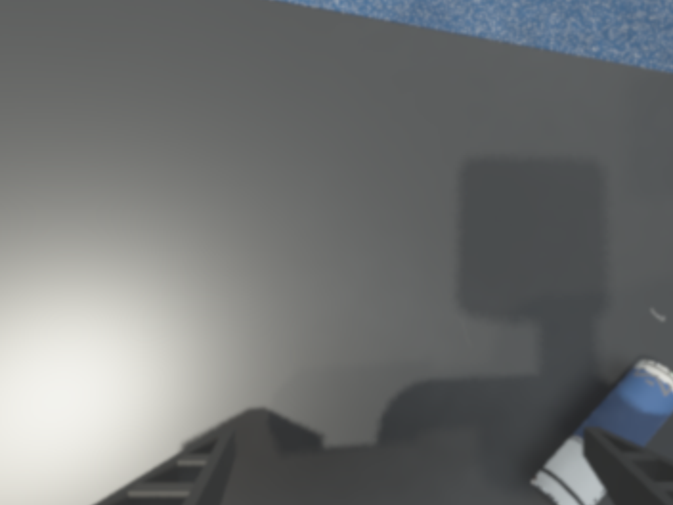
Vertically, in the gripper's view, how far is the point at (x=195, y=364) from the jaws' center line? Estimate: 1.1 centimeters up.
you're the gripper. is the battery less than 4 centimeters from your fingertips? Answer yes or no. no
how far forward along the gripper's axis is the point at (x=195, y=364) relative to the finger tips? Around 1.7 centimeters forward.
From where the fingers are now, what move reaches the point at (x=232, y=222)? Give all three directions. That's 4.8 centimeters left, 4.8 centimeters up and 3.2 centimeters forward.
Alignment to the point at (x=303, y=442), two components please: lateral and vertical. Correction is 2.7 centimeters left and 1.0 centimeters down.
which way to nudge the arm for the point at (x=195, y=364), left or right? Pretty sure it's left.
